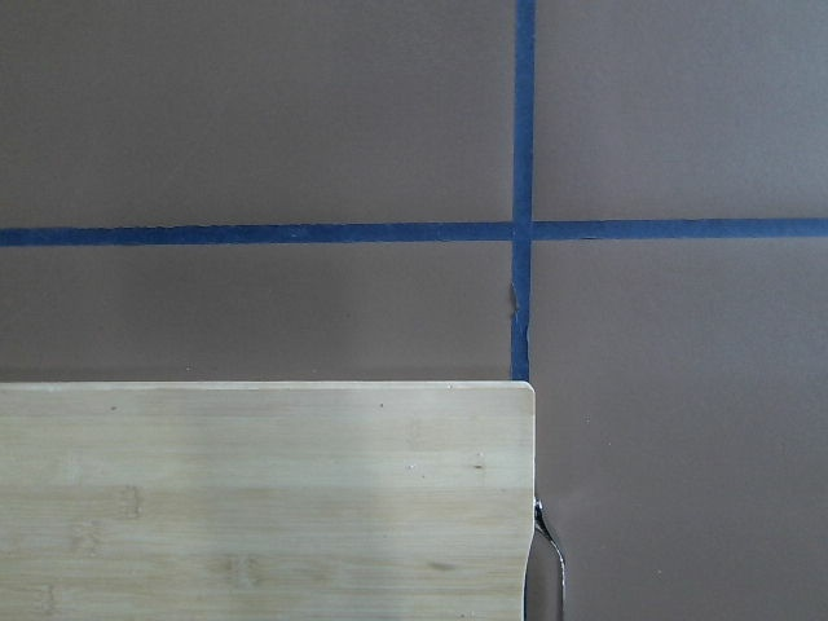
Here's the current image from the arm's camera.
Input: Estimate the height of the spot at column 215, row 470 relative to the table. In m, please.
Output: roughly 0.015 m
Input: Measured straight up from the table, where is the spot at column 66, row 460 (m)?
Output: roughly 0.016 m
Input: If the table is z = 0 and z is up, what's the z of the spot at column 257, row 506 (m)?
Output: roughly 0.015 m
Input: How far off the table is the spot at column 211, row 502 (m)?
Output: roughly 0.016 m
